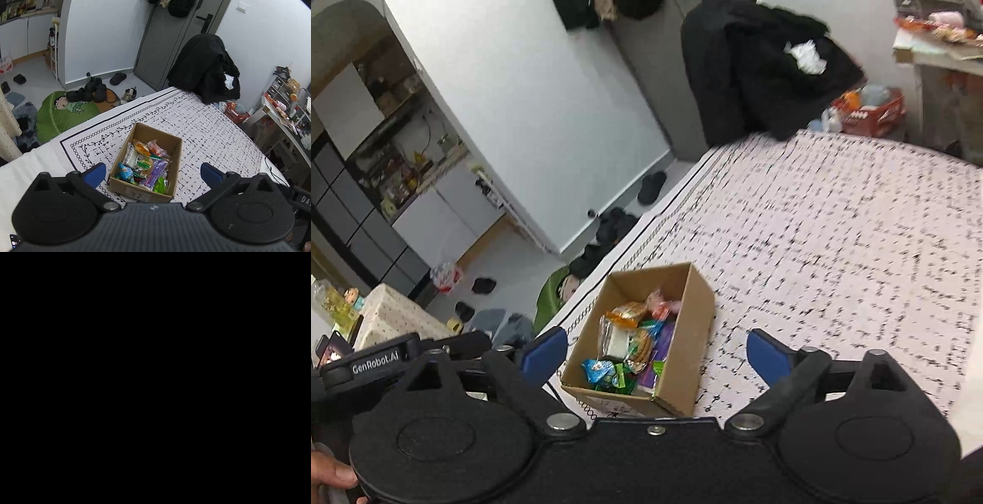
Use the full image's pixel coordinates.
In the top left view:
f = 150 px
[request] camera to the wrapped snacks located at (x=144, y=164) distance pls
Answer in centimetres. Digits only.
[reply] 38.6
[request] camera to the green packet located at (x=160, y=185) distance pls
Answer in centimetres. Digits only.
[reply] 35.7
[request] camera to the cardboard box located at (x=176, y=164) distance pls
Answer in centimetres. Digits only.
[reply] 38.4
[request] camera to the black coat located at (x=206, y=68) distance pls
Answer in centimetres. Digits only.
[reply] 69.0
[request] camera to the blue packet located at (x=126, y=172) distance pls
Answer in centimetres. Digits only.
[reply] 33.9
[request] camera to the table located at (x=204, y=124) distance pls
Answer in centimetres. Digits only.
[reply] 66.5
